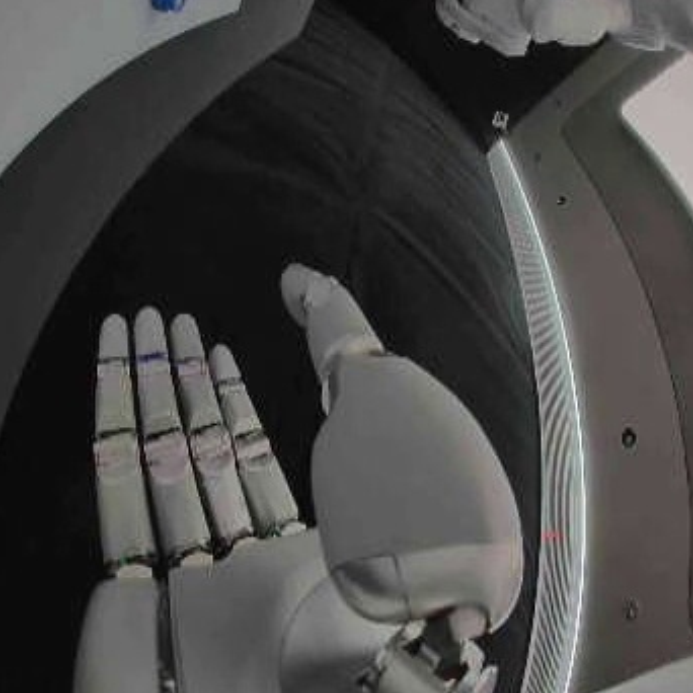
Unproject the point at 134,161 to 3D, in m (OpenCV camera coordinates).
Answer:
(-0.207, -0.159, 0.202)

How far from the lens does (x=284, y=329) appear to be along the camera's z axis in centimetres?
60.3

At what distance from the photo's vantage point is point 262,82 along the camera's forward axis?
830 millimetres

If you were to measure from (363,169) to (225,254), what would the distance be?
0.66 meters

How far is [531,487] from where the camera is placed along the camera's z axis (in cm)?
114.9

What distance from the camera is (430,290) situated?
1.00 m

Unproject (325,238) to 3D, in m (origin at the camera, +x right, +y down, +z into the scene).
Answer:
(-0.057, -0.249, 0.762)

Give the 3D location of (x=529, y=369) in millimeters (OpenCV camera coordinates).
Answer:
(1081, 88, 1425)

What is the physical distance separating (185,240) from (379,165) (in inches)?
33.32

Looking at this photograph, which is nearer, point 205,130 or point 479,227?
point 205,130

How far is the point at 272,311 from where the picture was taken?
1.960 feet

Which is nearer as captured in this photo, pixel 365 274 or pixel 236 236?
pixel 236 236

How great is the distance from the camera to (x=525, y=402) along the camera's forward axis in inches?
51.31

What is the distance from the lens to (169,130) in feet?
0.79

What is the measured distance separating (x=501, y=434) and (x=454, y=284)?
0.55 metres

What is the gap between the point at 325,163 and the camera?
864 millimetres

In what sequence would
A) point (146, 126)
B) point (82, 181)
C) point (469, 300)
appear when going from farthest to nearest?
point (469, 300) → point (146, 126) → point (82, 181)

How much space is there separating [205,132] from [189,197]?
0.722ft

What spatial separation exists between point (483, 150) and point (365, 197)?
83.89 inches

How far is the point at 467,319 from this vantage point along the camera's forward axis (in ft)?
3.65

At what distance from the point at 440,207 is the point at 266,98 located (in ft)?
2.87

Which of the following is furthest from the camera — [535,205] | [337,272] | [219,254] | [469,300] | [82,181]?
[535,205]
